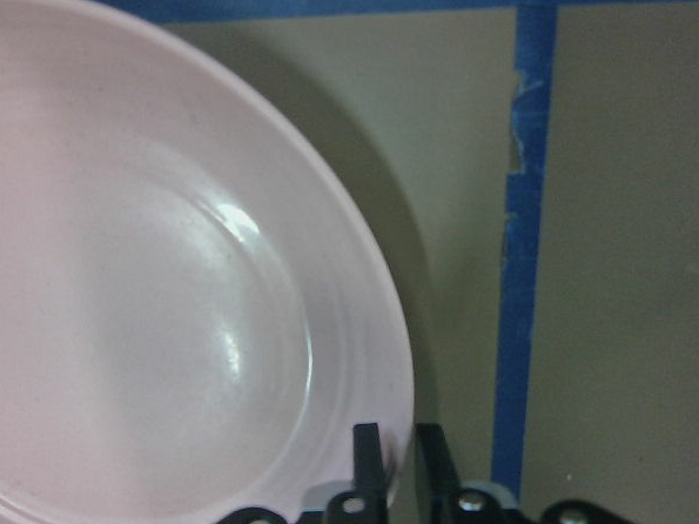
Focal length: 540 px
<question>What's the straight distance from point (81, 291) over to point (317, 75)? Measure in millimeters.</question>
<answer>94 mm</answer>
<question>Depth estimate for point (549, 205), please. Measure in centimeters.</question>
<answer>15.0 cm</answer>
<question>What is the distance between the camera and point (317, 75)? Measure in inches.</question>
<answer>5.7 in</answer>
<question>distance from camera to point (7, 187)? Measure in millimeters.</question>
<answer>154 mm</answer>
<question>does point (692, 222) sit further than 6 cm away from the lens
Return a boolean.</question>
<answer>True</answer>
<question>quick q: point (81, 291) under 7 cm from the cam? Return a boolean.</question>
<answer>False</answer>
